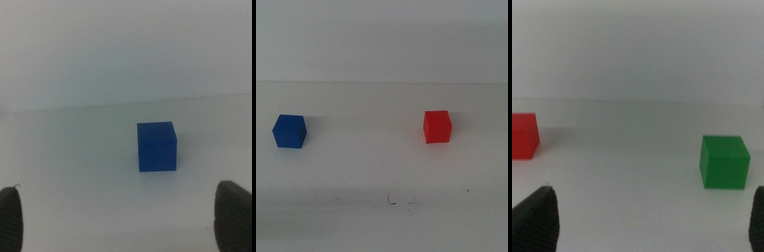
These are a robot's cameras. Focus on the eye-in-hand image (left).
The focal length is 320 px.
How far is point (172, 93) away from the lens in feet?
2.088

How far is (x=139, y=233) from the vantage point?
1.110 ft

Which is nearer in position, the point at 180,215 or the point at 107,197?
the point at 180,215

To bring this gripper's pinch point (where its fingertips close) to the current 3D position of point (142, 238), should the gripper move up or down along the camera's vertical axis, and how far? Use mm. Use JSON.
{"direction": "down", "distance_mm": 88}

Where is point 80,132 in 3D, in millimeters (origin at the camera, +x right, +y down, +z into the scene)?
(-80, 10, 547)

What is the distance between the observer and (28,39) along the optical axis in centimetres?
57.1

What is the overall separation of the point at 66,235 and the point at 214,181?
0.635ft

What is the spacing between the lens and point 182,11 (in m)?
0.565

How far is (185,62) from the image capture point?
608 mm

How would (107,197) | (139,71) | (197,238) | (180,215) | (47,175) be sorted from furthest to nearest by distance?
(139,71), (47,175), (107,197), (180,215), (197,238)

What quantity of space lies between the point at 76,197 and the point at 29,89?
30.0 centimetres

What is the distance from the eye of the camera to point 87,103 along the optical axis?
63.5 centimetres

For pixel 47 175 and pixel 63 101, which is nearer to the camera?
pixel 47 175

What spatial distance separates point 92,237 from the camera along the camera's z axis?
0.337 m

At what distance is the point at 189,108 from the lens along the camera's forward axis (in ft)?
1.968

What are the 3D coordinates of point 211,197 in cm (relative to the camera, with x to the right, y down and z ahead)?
(10.0, 8.5, 38.0)

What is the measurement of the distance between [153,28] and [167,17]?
0.097 feet

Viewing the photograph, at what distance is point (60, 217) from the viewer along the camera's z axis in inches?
14.43

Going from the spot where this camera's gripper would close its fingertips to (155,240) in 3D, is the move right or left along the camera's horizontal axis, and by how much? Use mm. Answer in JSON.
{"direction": "right", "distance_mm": 32}

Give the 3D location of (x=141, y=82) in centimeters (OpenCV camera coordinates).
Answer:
(2.9, -8.4, 62.2)

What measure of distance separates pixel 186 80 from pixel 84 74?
19.9 centimetres

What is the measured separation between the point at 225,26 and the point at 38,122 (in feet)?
1.262

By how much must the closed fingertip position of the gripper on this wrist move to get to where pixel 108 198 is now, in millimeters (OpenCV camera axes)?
(-20, 60, 272)

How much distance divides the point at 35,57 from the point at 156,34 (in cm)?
22.8

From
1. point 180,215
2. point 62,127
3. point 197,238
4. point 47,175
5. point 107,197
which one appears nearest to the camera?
point 197,238

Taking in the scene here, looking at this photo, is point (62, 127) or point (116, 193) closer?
point (116, 193)

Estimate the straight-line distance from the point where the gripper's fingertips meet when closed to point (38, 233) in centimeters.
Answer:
26.2
